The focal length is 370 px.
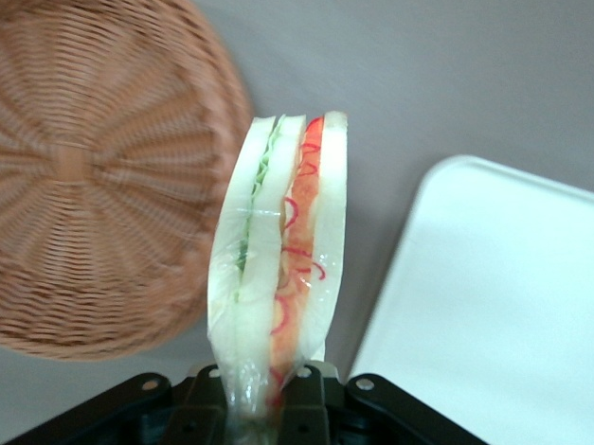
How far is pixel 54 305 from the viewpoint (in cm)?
29.9

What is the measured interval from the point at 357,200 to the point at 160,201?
157mm

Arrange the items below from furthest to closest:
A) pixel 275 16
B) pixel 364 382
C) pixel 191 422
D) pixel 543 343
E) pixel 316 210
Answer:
pixel 543 343 → pixel 275 16 → pixel 316 210 → pixel 364 382 → pixel 191 422

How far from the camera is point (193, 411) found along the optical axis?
0.09 meters

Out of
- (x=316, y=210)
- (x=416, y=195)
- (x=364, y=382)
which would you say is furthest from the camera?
(x=416, y=195)

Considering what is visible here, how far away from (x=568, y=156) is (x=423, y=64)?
13.6 cm

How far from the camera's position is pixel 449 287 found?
311 mm

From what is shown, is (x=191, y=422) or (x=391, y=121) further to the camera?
(x=391, y=121)

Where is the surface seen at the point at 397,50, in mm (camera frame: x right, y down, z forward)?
(75, -128, 274)

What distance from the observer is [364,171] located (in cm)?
29.4

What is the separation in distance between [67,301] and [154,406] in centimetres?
25.0

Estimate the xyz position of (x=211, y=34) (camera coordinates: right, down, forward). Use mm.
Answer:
(-51, -113, 221)

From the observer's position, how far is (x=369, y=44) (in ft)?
0.90

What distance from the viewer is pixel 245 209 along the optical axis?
144 mm

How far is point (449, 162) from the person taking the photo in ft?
0.94

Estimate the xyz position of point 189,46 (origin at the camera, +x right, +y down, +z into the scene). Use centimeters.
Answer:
(-7.1, -11.6, 24.3)

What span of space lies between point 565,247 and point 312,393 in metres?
0.29

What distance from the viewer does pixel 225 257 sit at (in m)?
0.14

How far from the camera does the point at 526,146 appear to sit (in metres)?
0.28

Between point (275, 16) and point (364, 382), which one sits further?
point (275, 16)

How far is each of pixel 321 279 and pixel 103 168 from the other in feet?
0.74

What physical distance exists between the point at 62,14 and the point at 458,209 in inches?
12.93

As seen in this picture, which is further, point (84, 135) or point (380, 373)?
point (380, 373)
